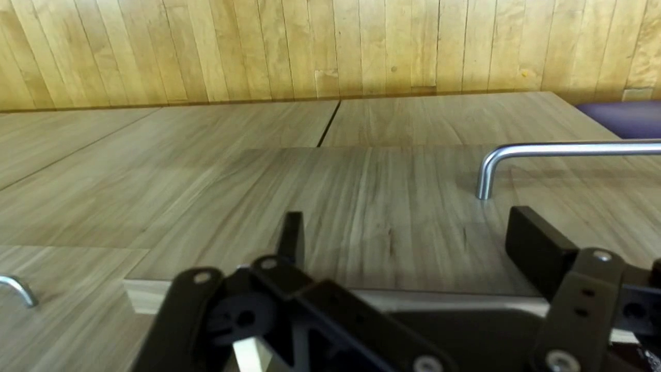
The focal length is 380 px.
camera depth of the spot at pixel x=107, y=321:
11.0 inches.
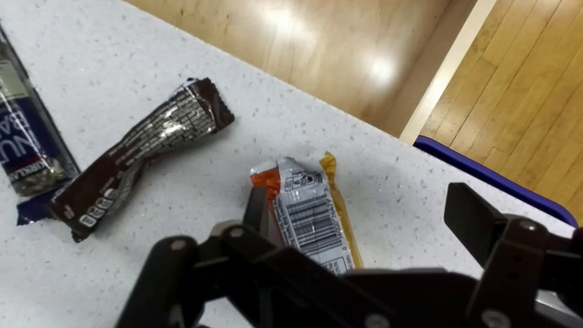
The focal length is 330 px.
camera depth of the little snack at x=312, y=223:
7.3 inches.
